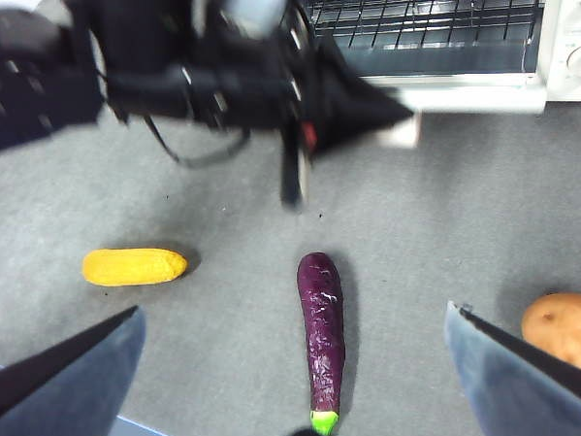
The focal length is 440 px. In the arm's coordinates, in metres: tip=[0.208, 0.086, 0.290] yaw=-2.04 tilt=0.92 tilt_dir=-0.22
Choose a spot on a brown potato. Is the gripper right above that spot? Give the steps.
Brown potato: at (566, 331)
Spot straight below the gripper: (398, 421)
Gap right in the picture: about 0.126 m
Gap up in the picture: about 0.048 m
Picture right, in the arm's axes = (cos(yaw), sin(yaw)) = (cos(-2.04), sin(-2.04)) = (-0.452, -0.892)
Picture up, in the arm's axes = (-sin(yaw), cos(yaw)) = (0.892, -0.452)
Move = gap right * picture right + gap up * picture up = 0.126 * (-0.452, -0.892) + 0.048 * (0.892, -0.452) = (-0.014, -0.134) m
New position = tip + move = (0.208, 0.086) + (-0.014, -0.134) = (0.194, -0.048) m
Distance to move = sqrt((-0.014)^2 + (-0.134)^2) = 0.135 m
Lined up (within 0.02 m)? 0.135 >= 0.02, so no
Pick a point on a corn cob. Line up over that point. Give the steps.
Corn cob: at (134, 266)
Spot straight below the gripper: (398, 421)
Gap right in the picture: about -0.267 m
Gap up in the picture: about 0.159 m
Picture right, in the arm's axes = (cos(yaw), sin(yaw)) = (cos(-2.04), sin(-2.04)) = (-0.452, -0.892)
Picture up, in the arm's axes = (-sin(yaw), cos(yaw)) = (0.892, -0.452)
Move = gap right * picture right + gap up * picture up = -0.267 * (-0.452, -0.892) + 0.159 * (0.892, -0.452) = (0.263, 0.166) m
New position = tip + move = (0.208, 0.086) + (0.263, 0.166) = (0.471, 0.252) m
Distance to move = sqrt(0.263^2 + 0.166^2) = 0.311 m
Lined up before the move (within 0.02 m)? 0.311 >= 0.02, so no
